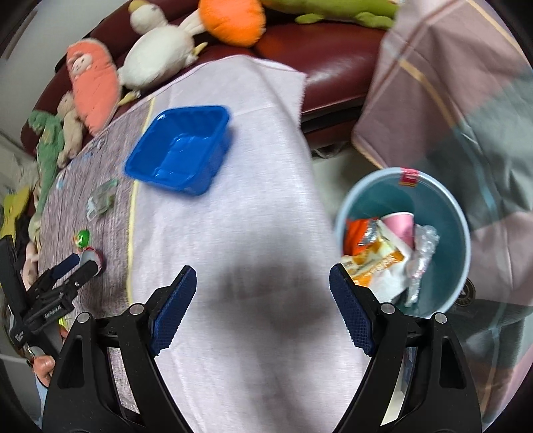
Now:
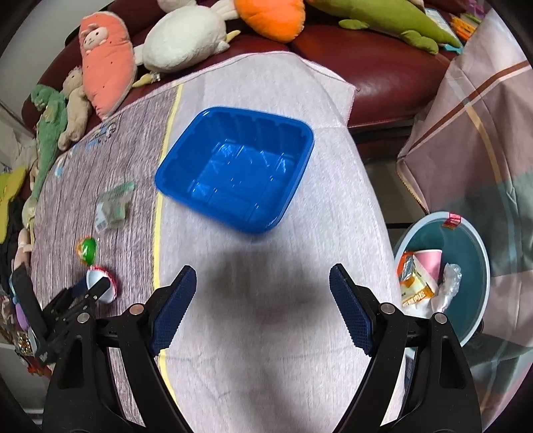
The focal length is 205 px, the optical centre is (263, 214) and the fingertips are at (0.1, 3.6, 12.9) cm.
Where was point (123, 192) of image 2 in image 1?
[108, 187]
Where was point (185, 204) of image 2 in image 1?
[147, 183]
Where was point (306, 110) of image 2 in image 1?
[243, 99]
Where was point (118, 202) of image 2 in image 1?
[104, 194]
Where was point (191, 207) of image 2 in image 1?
[152, 184]
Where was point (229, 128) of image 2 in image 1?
[180, 124]
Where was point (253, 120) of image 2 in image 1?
[191, 114]
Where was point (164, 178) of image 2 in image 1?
[130, 166]
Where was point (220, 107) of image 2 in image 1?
[171, 109]
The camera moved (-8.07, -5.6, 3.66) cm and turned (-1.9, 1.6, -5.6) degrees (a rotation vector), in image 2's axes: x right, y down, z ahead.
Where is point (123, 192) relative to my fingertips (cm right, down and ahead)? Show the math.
Match in image 1: (108, 187)
Lens distortion: too large to triangulate
Estimated depth ≈ 25.2 cm
Right of the camera ≈ -20.9 cm
Down from the camera ≈ -3.3 cm
From the fingertips = (right, down, depth) - fingertips = (-20.9, -3.3, 25.2) - (0.1, 3.6, 12.9) = (-21.0, -6.9, 12.3) cm
Would the fingertips close on that exact spot? no
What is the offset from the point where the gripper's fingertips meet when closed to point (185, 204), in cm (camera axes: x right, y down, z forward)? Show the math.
Match in image 1: (147, 183)
Lens distortion: too large to triangulate
Estimated depth ≈ 17.7 cm
Right of the camera ≈ -7.2 cm
Down from the camera ≈ -0.9 cm
From the fingertips = (right, down, depth) - fingertips = (-7.2, -0.9, 17.7) - (0.1, 3.6, 12.9) = (-7.3, -4.5, 4.8) cm
Would the fingertips close on that exact spot? no
